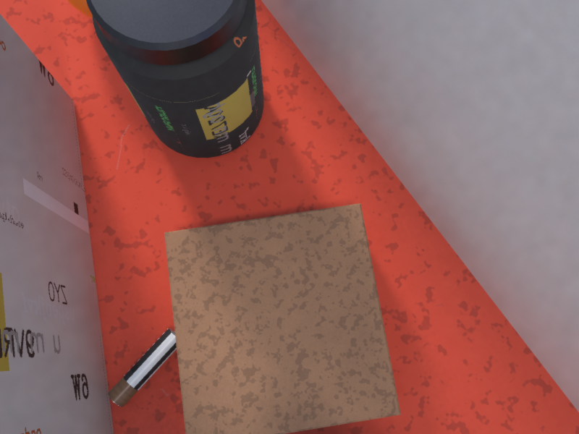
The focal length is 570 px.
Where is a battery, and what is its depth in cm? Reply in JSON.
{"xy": [144, 369], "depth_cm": 28.9}
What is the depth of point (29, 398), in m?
0.206
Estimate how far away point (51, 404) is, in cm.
22.4
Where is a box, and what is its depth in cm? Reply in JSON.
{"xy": [279, 324], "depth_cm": 26.8}
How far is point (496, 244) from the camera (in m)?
0.264
